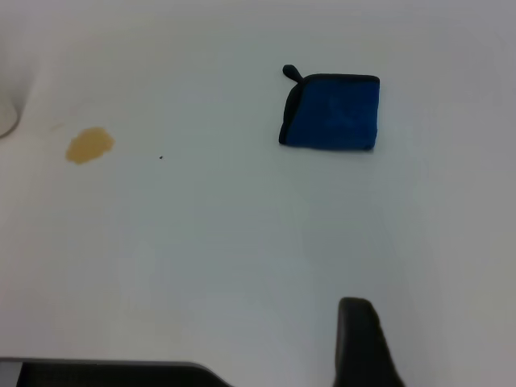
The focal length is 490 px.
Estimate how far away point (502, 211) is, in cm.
53.0
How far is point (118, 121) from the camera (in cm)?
63.5
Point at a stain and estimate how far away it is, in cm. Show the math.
Location: (93, 141)
Edges: (71, 160), (105, 132)
Size in the image = √((105 − 71)² + (160 − 132)²) = 44 px
Actual size ≈ 5.5 cm
Distance from the camera = focal length × actual size ÷ size in the image = 490 × 5.5 ÷ 44 = 61.2 cm
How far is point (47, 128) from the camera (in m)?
0.637
